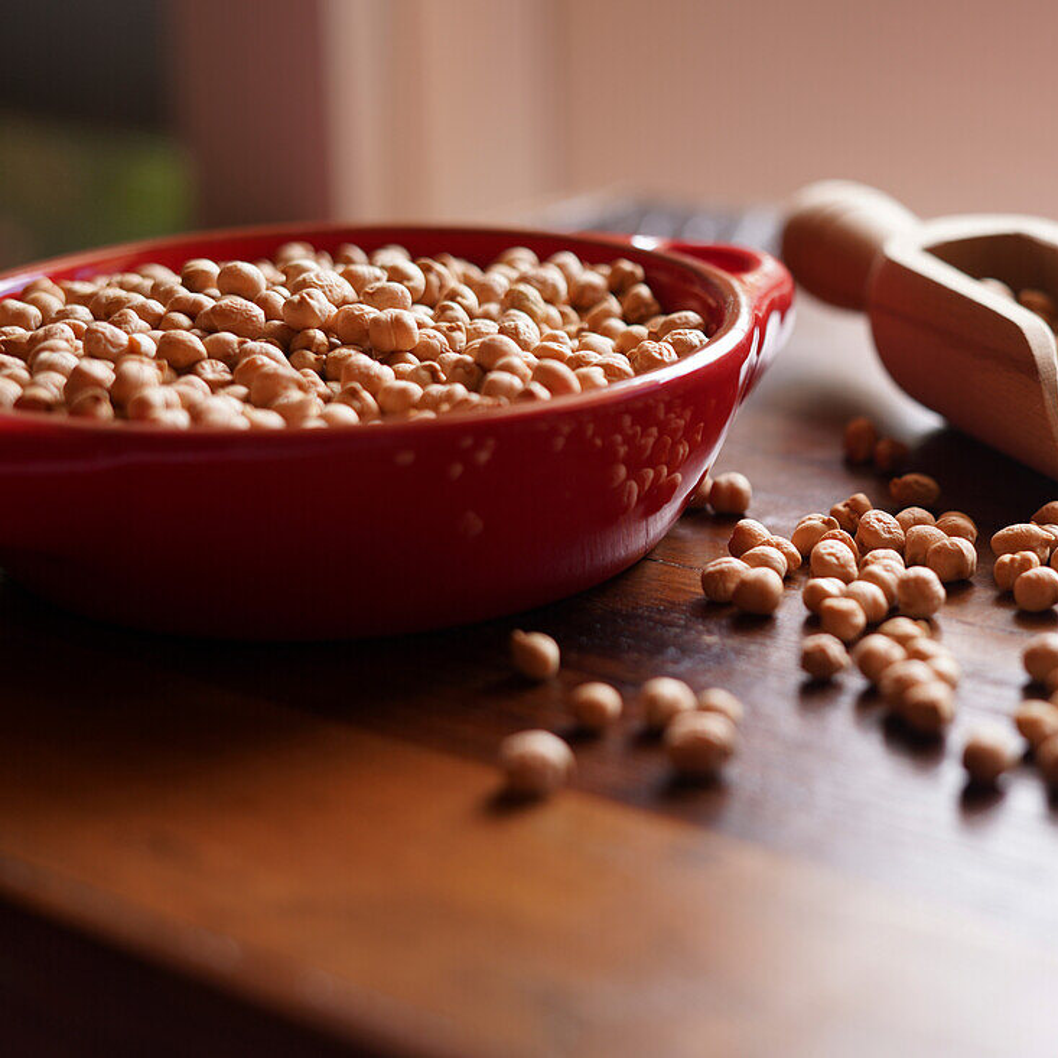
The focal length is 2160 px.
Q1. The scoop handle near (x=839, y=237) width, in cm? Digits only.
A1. 2.7

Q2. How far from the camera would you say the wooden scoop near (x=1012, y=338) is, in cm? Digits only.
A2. 46.6

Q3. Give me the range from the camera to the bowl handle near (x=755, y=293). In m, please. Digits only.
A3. 0.460

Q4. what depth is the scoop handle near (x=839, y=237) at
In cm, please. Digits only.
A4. 55.8

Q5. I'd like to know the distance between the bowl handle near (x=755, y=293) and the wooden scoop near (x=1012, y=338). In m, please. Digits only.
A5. 0.057

